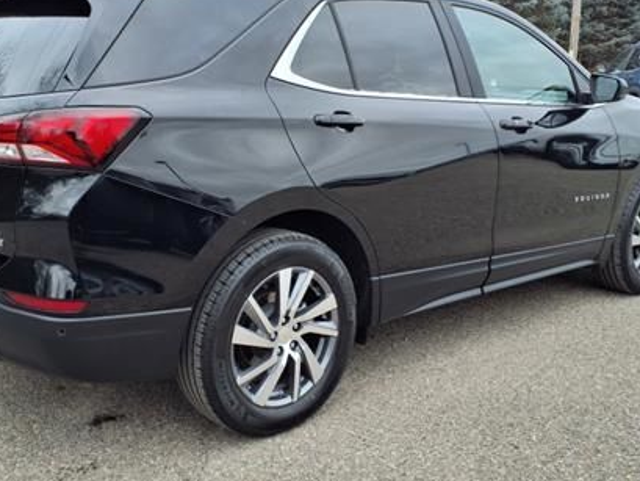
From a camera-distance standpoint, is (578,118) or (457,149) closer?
(457,149)

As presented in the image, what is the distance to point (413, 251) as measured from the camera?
331 cm

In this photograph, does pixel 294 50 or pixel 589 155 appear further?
pixel 589 155

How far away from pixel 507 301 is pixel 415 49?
1.83 meters

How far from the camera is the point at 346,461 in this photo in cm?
278

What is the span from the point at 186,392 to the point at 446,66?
1869 millimetres

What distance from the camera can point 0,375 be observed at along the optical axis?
347 cm

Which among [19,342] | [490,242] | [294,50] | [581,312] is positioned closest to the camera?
[19,342]

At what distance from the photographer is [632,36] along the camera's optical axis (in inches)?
1232

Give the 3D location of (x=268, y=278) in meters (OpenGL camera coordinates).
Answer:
(-0.19, -0.14, -2.77)

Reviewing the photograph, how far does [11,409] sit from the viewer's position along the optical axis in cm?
316

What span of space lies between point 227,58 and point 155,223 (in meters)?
0.69

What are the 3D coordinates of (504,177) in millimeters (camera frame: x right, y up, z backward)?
(879, 300, -3626)

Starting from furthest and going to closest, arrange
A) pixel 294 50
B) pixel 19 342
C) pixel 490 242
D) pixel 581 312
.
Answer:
pixel 581 312
pixel 490 242
pixel 294 50
pixel 19 342

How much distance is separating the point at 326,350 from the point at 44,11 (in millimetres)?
1673

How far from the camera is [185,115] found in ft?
8.26

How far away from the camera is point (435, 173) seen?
130 inches

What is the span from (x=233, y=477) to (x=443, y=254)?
137 centimetres

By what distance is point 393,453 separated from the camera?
112 inches

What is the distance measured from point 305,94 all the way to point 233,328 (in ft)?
3.03

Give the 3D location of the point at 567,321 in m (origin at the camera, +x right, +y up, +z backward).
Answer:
(1.35, -0.44, -4.21)

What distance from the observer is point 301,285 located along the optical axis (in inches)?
113
